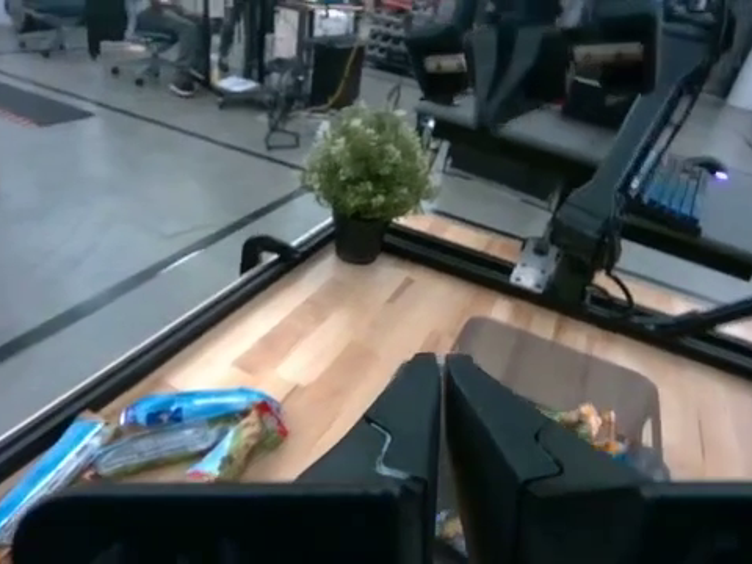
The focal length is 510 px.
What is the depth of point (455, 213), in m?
3.062
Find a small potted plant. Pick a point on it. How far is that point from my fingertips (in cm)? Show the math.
Where the fingertips would meet: at (441, 376), depth ≈ 11.0 cm
Small potted plant: at (365, 165), depth ≈ 64.2 cm
Ahead = object depth - fingertip depth = 64.2 - 11.0 = 53.2 cm
Right of the fingertips ≈ -4.6 cm
Down from the fingertips ≈ -17.3 cm
Straight-line distance = √(ahead² + right² + down²) = √(53.2² + (-4.6)² + (-17.3)²) = 56.1 cm
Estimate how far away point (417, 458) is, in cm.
6.3
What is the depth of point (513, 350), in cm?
57.9
